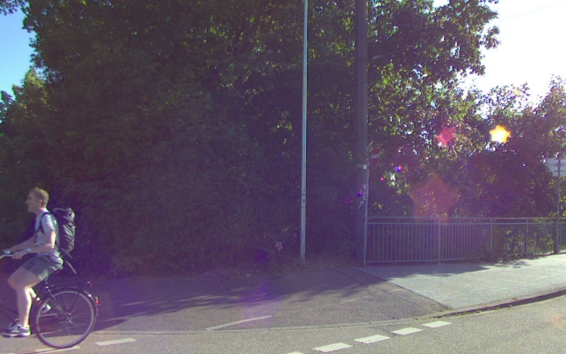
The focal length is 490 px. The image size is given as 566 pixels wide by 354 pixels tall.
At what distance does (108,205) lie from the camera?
11973 millimetres

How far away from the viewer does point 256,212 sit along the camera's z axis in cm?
1349

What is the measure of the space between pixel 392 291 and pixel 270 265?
3.91 m

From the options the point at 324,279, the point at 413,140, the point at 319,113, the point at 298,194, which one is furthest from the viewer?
the point at 413,140

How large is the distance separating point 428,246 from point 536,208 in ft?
26.7

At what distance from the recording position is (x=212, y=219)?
12.0m

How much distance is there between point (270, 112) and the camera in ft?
55.4

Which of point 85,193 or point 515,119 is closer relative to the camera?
point 85,193

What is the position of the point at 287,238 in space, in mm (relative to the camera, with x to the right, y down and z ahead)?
(120, 1680, 13820)

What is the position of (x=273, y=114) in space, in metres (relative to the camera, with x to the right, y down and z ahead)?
(-0.28, -2.01, 16.74)

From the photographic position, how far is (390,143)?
654 inches

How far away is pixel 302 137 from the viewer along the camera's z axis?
15.3 meters

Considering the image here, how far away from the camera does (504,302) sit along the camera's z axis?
8.32 meters

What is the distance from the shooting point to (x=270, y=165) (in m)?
13.9

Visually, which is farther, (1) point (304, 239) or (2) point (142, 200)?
(1) point (304, 239)

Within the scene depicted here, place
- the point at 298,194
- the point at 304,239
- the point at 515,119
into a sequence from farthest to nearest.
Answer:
the point at 515,119
the point at 298,194
the point at 304,239

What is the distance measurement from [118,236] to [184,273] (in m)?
1.79

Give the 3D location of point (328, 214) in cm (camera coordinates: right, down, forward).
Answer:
(139, 110, 1486)

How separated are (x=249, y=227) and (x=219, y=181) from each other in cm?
332

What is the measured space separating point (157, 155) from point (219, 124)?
167 centimetres

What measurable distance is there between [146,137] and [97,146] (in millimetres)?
1241

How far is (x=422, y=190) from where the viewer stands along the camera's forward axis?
69.5ft

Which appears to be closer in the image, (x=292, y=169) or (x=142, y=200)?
(x=142, y=200)
